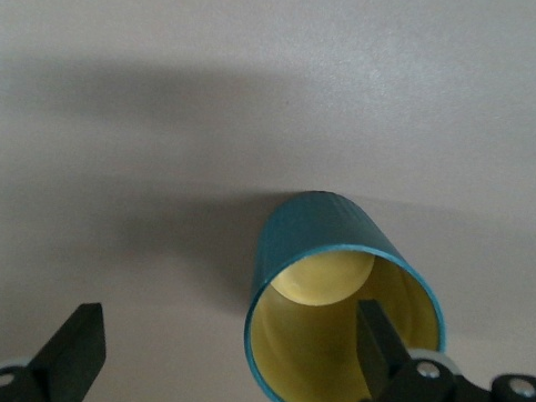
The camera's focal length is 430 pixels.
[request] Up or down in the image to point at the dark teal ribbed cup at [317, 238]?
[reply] up
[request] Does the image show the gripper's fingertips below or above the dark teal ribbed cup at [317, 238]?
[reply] below
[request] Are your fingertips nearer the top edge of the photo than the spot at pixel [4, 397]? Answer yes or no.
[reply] yes
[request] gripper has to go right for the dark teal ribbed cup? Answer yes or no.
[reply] yes
